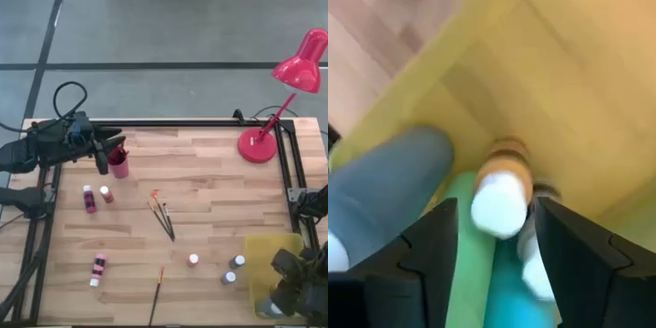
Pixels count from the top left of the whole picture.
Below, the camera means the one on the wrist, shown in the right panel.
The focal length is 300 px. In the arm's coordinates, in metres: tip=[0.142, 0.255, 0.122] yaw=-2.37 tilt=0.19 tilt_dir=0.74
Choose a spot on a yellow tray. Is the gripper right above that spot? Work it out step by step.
Yellow tray: at (585, 100)
Where the gripper would land: (515, 156)
Offset right in the picture: about 0.046 m
Offset up in the picture: about 0.023 m
Picture right, in the arm's axes = (cos(yaw), sin(yaw)) = (cos(-2.37), sin(-2.37)) = (-0.717, -0.697)
Picture up, in the arm's axes = (-sin(yaw), cos(yaw)) = (0.697, -0.717)
Move = offset right * picture right + offset up * picture up = 0.046 * (-0.717, -0.697) + 0.023 * (0.697, -0.717) = (-0.017, -0.049) m
Target = tip + move = (0.142, 0.255) + (-0.017, -0.049) = (0.125, 0.206) m
Distance to move = sqrt((-0.017)^2 + (-0.049)^2) = 0.052 m
Lined up (within 0.02 m)? 0.052 >= 0.02, so no
